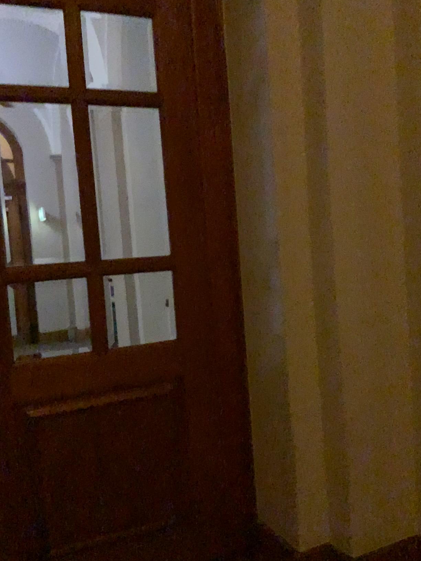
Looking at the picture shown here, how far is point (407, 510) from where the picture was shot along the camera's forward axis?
223 centimetres

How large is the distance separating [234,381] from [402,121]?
1.30m

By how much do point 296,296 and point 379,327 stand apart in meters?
0.35

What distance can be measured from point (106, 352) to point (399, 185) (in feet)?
4.47

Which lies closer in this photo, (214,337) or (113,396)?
(113,396)

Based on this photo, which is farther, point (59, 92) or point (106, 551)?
point (106, 551)

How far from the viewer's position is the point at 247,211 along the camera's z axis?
2.35m

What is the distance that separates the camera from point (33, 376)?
2.16m

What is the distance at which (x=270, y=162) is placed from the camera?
2.20 meters

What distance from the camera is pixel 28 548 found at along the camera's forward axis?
2.17m

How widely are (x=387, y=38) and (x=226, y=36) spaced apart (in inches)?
26.8

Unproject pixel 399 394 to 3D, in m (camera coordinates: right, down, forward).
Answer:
(0.76, 0.46, 2.20)

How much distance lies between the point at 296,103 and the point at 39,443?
169cm

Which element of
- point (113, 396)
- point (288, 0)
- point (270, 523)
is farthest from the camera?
point (270, 523)

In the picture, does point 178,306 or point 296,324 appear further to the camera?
point 178,306

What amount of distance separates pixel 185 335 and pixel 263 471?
72 cm

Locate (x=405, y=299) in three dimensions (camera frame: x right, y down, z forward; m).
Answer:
(0.77, 0.07, 2.19)

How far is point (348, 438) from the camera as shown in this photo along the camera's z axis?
218 cm

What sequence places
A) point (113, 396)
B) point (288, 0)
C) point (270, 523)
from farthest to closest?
1. point (270, 523)
2. point (113, 396)
3. point (288, 0)

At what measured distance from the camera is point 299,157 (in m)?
2.17

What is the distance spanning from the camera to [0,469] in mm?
2106

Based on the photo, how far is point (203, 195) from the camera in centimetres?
241

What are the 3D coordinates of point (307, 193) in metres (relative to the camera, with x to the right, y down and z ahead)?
(0.38, -0.34, 2.17)
